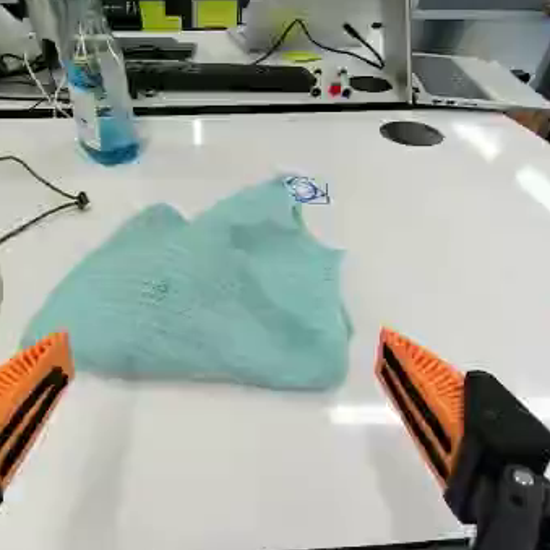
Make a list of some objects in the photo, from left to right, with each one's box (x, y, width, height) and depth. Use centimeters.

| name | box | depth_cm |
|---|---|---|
| teal cloth | [23, 180, 327, 209] | 29.2 |
| black keyboard | [125, 60, 190, 34] | 69.5 |
| yellow sticky note | [140, 0, 42, 31] | 71.1 |
| yellow sticky note | [193, 0, 45, 28] | 70.9 |

